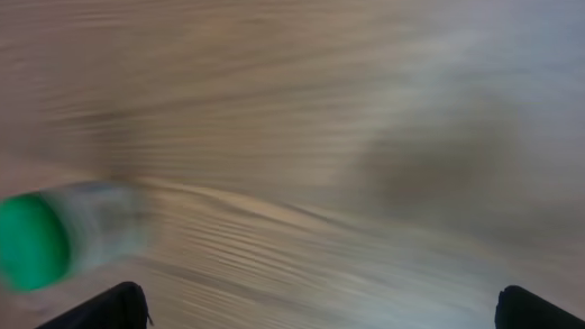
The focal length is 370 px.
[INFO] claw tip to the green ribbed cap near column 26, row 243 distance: 242 millimetres
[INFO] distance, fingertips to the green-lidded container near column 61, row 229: 226 millimetres
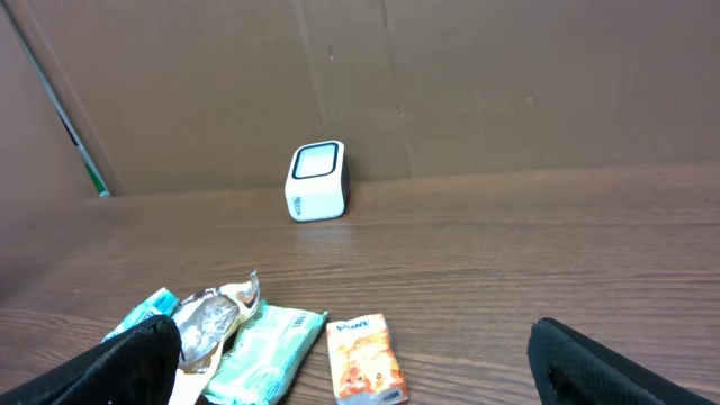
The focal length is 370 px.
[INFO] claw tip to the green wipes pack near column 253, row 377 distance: 230 millimetres
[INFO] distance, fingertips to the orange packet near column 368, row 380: 192 millimetres
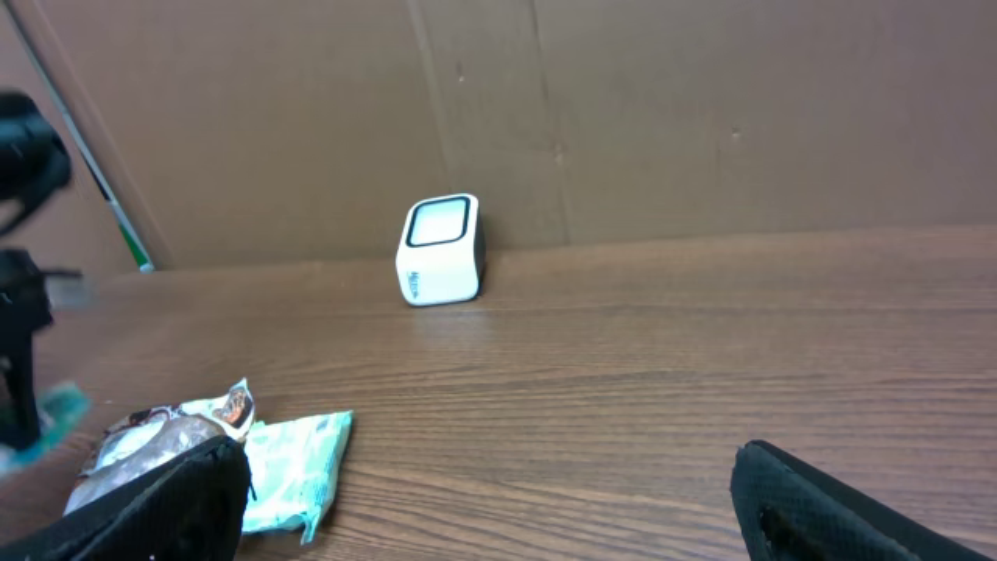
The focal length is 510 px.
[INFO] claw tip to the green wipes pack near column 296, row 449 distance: 286 millimetres
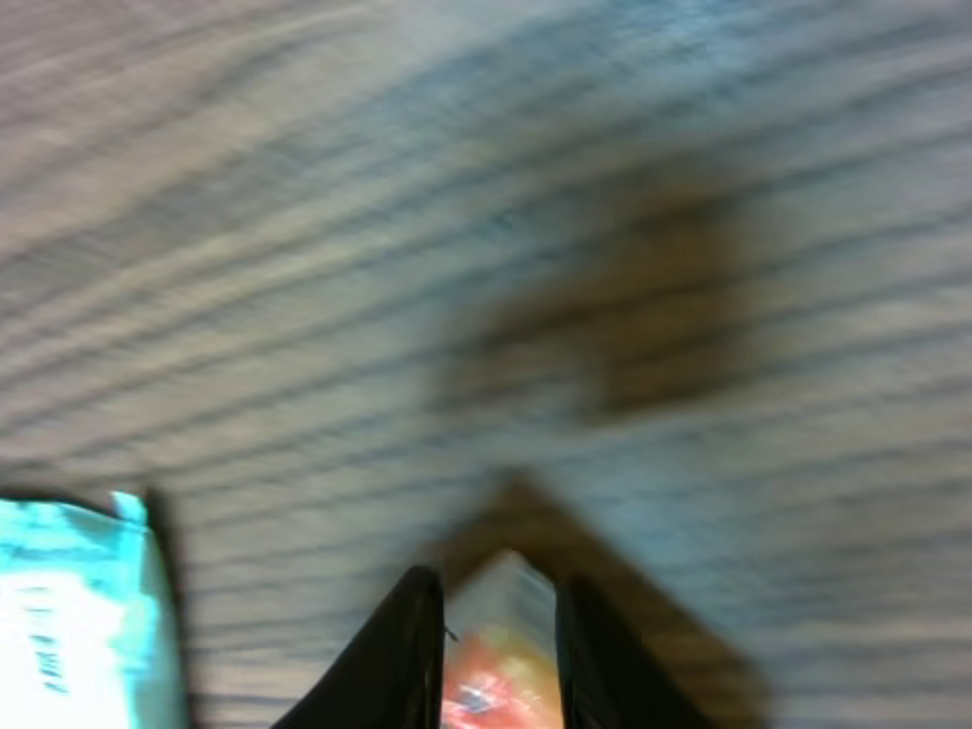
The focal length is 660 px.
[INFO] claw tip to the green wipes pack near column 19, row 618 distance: 104 millimetres
